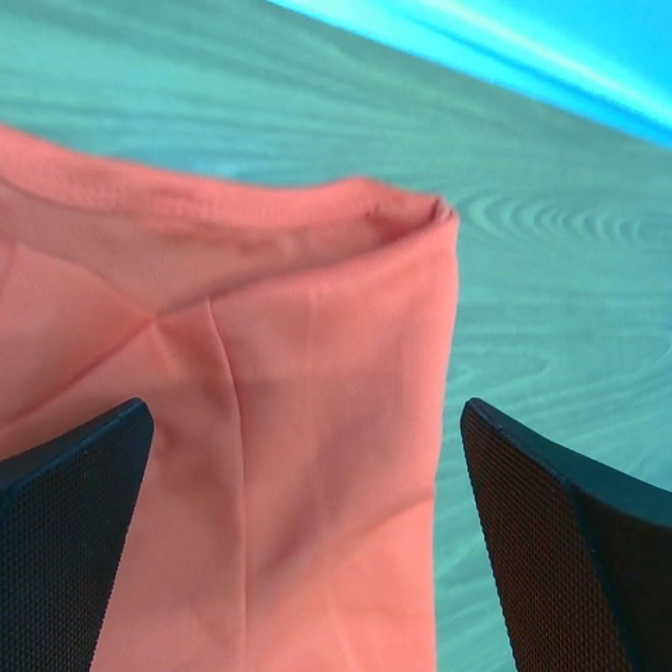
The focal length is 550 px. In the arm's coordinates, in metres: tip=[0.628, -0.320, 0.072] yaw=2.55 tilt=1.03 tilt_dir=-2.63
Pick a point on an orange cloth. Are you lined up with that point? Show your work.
Orange cloth: pixel (56, 283)
Going straight down, the gripper lands at: (233, 399)
Offset right in the picture: about -0.053 m
Offset up in the picture: about 0.036 m
Picture right, in the arm's axes = (cos(yaw), sin(yaw)) = (cos(2.55), sin(2.55)) = (-0.830, 0.558)
Picture up, in the arm's axes = (-sin(yaw), cos(yaw)) = (-0.558, -0.830)
Move = offset right * picture right + offset up * picture up = -0.053 * (-0.830, 0.558) + 0.036 * (-0.558, -0.830) = (0.024, -0.059) m
New position = tip + move = (0.628, -0.320) + (0.024, -0.059) = (0.652, -0.379) m
Distance to move = sqrt(0.024^2 + (-0.059)^2) = 0.064 m
Lined up (within 0.02 m)? 0.064 >= 0.02, so no
